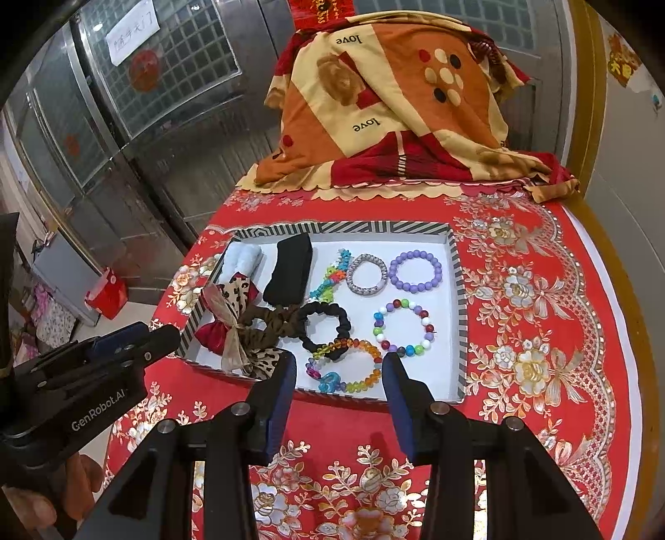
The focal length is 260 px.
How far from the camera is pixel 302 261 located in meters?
0.330

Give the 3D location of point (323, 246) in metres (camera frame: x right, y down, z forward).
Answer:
(-0.017, -0.072, 0.375)

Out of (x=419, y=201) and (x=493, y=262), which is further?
(x=419, y=201)

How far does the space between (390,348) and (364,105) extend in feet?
1.634

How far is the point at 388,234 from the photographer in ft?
1.124

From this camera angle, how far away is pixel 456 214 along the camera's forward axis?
367mm

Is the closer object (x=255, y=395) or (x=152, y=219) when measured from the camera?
(x=255, y=395)

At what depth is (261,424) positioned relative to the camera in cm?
7.4

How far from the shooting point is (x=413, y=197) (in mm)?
409

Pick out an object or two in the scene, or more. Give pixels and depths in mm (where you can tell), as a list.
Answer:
- folded patterned blanket [395,104]: 404 mm
- purple bead bracelet [415,271]
- rainbow bead bracelet [354,366]

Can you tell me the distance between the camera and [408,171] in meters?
0.430

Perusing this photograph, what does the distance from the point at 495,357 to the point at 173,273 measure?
172.8cm

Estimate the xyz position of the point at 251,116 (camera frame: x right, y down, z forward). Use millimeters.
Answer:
(-261, -557, 627)

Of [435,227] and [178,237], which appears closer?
[435,227]

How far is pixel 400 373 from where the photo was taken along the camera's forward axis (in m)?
0.102

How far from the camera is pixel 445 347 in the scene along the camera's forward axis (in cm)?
24.9

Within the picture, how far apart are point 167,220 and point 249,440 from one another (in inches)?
53.87

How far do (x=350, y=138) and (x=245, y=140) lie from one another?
17.60 inches
